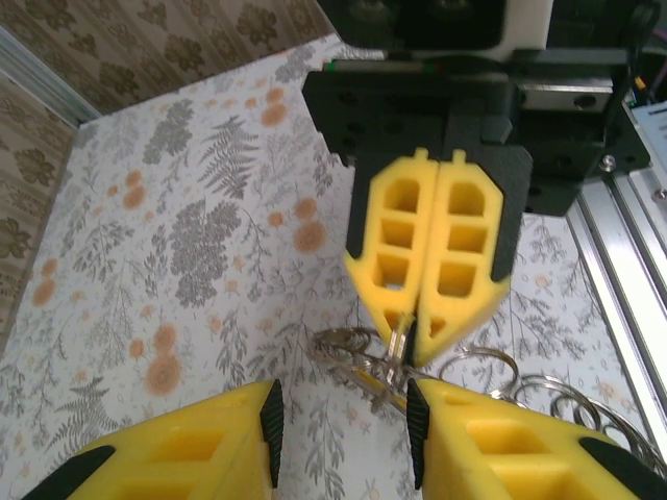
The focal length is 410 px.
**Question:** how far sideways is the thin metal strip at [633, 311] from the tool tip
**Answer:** Estimate: 0.236 m right.

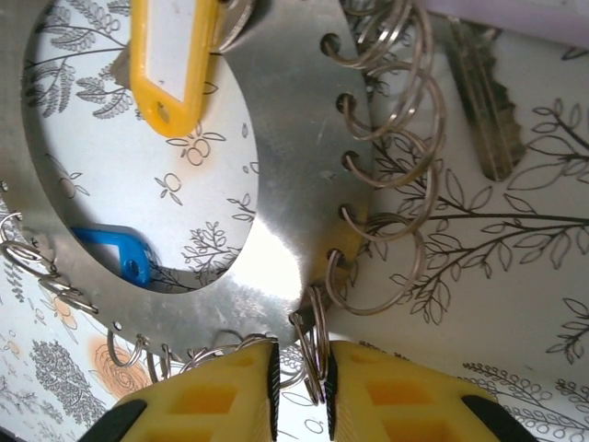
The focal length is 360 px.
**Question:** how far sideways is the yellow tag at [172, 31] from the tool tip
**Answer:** Estimate: 0.029 m left.

